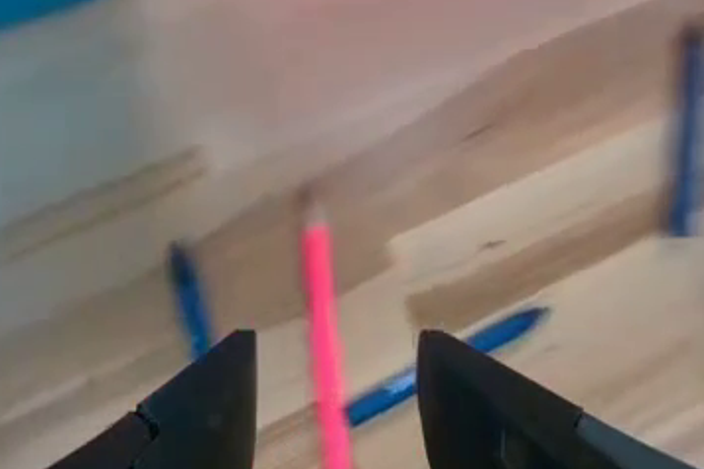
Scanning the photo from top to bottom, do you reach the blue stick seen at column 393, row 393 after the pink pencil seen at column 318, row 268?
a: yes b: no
a
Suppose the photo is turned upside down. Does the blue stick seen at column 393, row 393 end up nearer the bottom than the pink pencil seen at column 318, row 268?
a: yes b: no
b
